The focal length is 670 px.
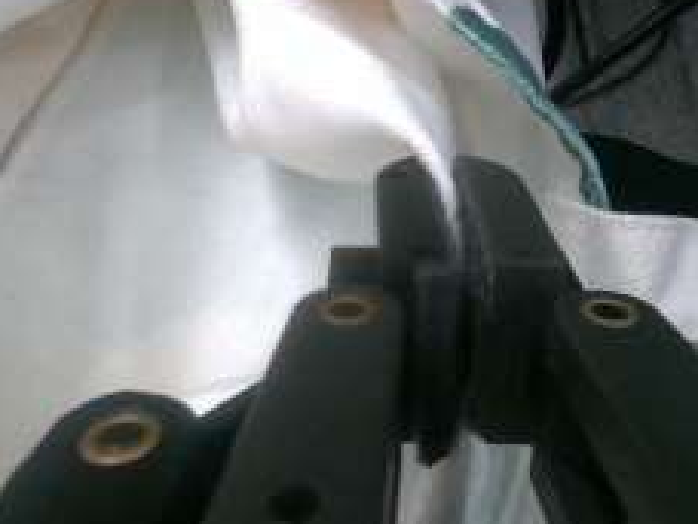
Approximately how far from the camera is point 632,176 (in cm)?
35.9

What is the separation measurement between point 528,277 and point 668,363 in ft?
0.068

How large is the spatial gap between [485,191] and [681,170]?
31.4 centimetres

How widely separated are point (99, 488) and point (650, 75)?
1061mm

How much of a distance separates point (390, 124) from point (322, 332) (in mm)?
53

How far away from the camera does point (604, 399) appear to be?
6.4cm

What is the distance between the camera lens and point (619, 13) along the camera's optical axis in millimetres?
970

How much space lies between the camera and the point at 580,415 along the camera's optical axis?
7.0 centimetres

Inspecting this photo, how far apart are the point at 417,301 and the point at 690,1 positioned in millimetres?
763

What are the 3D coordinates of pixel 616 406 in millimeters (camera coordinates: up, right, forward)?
(-14, 26, 62)

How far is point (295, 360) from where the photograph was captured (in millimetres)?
71

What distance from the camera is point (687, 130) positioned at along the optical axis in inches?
36.36

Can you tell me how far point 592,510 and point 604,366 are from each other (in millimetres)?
18

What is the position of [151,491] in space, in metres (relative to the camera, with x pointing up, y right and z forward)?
(-0.020, -0.017, 0.057)

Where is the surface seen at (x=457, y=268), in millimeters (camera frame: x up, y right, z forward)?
(-1, 14, 86)

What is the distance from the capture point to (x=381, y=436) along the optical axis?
6.1cm

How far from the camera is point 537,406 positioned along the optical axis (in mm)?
85

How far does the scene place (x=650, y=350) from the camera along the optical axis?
7.0 cm
